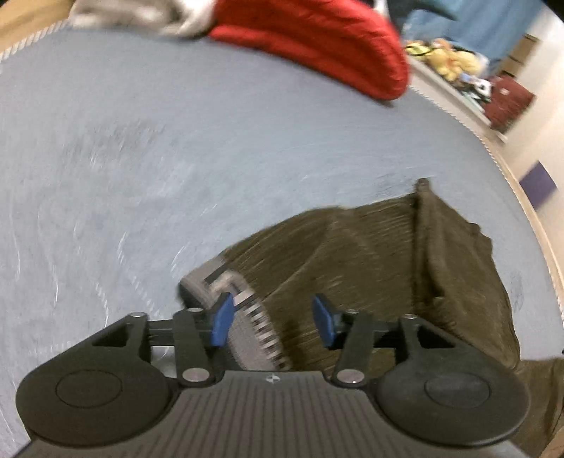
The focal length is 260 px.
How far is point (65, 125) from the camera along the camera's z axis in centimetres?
21.4

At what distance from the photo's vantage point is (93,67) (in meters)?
0.30

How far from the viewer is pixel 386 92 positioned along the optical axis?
59.9 centimetres

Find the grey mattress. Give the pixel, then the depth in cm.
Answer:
(176,159), 24.0 cm

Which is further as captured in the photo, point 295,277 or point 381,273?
point 381,273

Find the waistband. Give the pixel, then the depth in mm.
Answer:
[247, 317], 172 mm

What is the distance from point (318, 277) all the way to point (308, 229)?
0.04m

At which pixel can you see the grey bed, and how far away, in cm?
(212,148), 26.5 cm

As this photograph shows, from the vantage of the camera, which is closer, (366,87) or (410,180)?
(410,180)

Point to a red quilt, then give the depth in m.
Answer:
[317,39], 0.517 m

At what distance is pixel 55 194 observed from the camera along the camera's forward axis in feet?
0.56

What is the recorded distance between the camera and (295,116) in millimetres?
371

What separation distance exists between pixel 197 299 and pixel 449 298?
238mm

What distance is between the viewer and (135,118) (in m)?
0.25

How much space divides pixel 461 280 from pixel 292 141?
0.934ft

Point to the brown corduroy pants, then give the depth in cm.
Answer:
[370,254], 25.0 cm

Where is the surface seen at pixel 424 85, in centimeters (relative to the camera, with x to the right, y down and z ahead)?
(73.0, -72.6, 97.7)

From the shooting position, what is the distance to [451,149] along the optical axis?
2.097 ft

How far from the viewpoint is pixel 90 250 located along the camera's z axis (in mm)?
161

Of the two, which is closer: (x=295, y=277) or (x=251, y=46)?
(x=295, y=277)

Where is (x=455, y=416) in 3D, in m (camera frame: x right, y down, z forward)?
(0.039, 0.040, 0.036)

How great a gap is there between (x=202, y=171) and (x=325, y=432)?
239 mm
